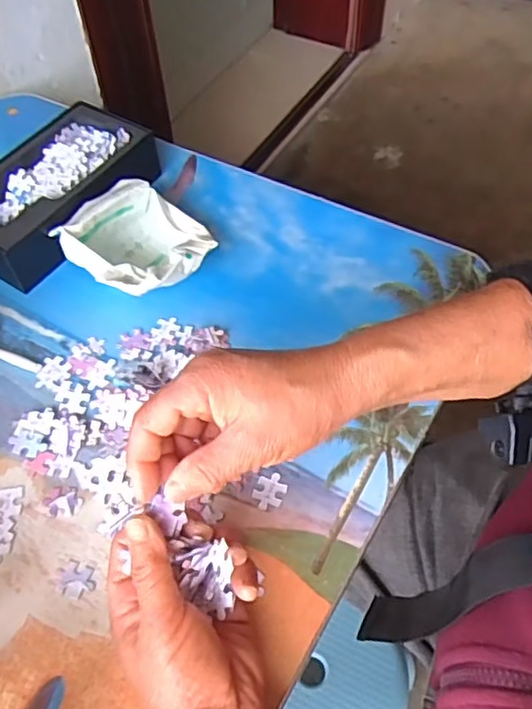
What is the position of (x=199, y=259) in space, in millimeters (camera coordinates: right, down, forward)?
(-54, -76, 492)

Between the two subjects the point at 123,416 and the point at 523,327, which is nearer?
the point at 523,327

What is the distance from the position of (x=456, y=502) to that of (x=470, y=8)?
5.113 feet

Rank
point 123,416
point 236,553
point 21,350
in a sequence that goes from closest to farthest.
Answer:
point 236,553 → point 123,416 → point 21,350

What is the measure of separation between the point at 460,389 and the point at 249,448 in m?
0.130

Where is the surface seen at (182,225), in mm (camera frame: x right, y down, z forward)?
(-72, -110, 526)

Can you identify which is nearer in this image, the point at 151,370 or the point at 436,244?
the point at 151,370

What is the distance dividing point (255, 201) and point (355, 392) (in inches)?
12.11

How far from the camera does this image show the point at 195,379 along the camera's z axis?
0.319 metres

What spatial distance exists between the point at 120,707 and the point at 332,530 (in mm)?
162

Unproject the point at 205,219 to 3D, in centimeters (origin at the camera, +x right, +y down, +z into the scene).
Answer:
(-5.6, -12.4, 56.7)

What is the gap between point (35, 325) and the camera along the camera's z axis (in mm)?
496

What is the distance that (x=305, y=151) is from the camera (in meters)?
1.338

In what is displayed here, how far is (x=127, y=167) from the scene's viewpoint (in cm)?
56.5

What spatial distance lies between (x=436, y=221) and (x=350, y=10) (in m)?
0.614

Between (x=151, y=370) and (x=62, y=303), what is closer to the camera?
(x=151, y=370)

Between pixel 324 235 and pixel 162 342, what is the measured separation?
0.178m

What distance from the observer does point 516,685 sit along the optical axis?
284mm

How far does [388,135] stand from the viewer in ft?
4.617

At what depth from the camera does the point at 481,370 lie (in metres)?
0.340

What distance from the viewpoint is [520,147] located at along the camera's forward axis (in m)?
1.366

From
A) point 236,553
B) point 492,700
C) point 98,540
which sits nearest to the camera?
point 492,700

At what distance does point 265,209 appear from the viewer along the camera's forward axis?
571 mm
